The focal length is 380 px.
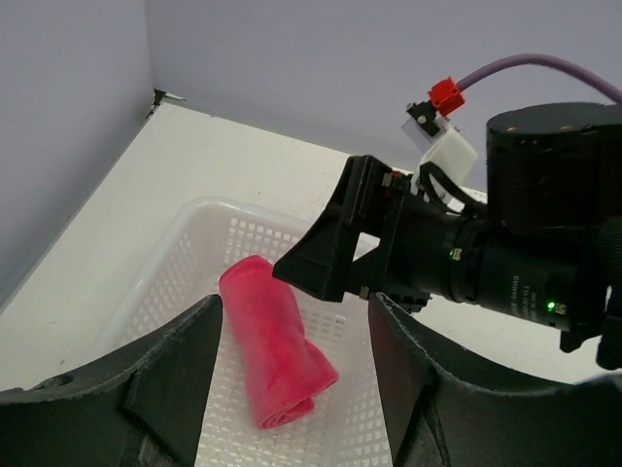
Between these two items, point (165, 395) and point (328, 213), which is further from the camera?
point (328, 213)

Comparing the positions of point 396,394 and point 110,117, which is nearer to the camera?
point 396,394

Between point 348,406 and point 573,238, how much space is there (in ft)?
1.013

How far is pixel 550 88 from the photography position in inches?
23.57

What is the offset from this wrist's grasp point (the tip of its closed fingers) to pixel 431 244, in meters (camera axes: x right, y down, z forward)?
(0.080, -0.019, 0.089)

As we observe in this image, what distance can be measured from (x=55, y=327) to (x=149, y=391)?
40.4 cm

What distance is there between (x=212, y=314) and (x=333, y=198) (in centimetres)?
15.1

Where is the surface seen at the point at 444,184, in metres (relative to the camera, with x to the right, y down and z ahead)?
(0.084, -0.034, 0.248)

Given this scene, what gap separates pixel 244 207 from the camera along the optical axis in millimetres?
422

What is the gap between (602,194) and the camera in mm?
167

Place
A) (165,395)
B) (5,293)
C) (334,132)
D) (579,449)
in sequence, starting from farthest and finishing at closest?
(334,132)
(5,293)
(165,395)
(579,449)

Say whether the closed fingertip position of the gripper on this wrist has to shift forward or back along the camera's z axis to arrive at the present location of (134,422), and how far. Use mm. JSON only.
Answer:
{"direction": "back", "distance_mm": 74}

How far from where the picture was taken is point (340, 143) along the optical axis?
2.403 ft

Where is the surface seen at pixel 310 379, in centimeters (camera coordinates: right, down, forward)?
(-0.6, 13.1, 34.7)

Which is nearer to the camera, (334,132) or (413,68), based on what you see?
(413,68)

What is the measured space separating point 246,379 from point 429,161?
257 millimetres

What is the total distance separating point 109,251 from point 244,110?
14.56 inches

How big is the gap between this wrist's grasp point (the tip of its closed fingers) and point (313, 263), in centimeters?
12.5

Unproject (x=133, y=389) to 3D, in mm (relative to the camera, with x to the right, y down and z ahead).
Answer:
(-36, 30, 74)

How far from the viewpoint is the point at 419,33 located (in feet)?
1.852

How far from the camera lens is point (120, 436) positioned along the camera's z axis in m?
0.068

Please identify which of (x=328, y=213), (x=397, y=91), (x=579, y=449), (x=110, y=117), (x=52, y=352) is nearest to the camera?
(x=579, y=449)

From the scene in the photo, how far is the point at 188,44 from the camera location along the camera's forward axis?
0.626 m

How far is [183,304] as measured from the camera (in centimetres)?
44.0

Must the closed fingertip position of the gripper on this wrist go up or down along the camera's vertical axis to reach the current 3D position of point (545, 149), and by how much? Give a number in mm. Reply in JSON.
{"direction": "up", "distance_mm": 63}

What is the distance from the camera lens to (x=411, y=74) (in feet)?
2.011
